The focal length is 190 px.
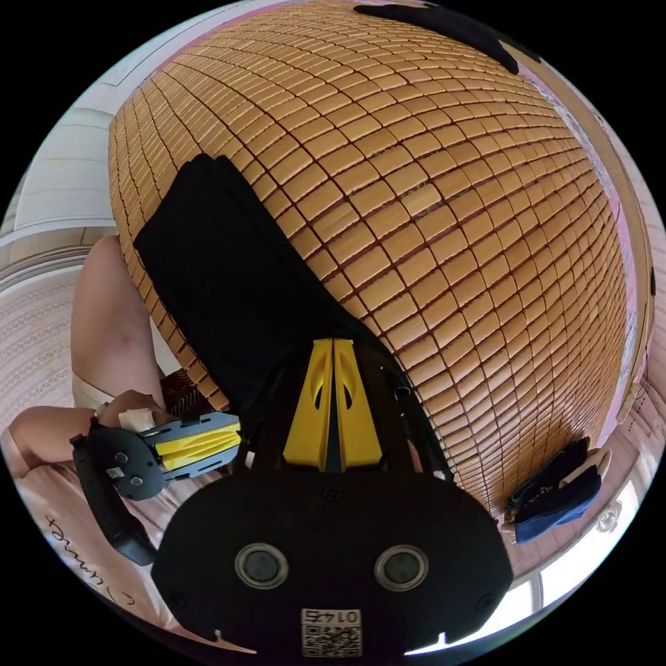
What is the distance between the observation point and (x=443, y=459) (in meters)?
0.17

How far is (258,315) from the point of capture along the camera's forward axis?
14.4 cm

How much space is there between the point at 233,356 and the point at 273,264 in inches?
3.38

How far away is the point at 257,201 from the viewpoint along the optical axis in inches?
4.77

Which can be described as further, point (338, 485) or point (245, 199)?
point (245, 199)

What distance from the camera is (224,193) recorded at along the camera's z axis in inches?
4.74

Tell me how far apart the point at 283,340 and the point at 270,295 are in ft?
0.12

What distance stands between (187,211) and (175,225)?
1.8 centimetres

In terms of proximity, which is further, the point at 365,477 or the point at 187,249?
the point at 187,249

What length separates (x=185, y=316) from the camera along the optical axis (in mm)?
150

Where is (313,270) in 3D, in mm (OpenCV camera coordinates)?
(-14, -45, 135)

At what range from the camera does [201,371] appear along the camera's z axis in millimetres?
166

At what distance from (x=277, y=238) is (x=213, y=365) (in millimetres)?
126

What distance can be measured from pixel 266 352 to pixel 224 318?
46 mm

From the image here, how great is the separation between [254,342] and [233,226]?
0.308 feet

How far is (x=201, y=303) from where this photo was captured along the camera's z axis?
0.477 ft

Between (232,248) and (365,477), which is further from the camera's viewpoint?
(232,248)

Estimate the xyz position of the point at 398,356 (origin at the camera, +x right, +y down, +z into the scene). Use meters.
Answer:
(0.055, 0.019, 0.157)

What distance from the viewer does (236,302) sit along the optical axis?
5.63 inches

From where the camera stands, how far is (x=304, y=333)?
14.4 centimetres

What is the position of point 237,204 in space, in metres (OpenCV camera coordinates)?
(-0.074, -0.101, 0.123)
